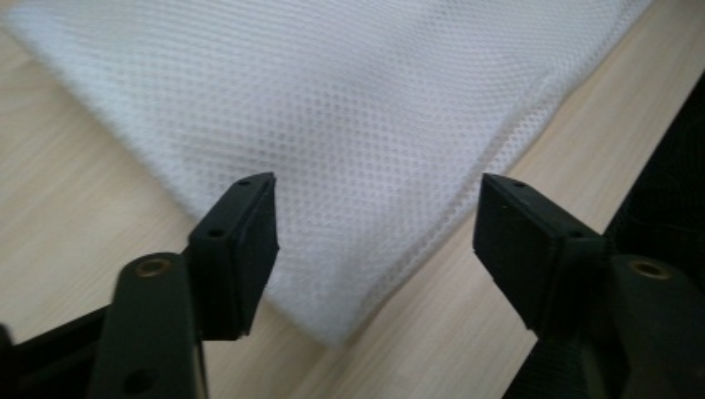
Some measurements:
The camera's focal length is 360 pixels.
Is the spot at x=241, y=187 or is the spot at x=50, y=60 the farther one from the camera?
spot at x=50, y=60
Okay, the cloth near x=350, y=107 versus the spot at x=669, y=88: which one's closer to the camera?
cloth near x=350, y=107
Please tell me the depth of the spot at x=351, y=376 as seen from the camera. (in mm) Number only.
148
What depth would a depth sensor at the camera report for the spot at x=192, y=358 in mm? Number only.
51
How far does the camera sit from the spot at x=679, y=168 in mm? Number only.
224
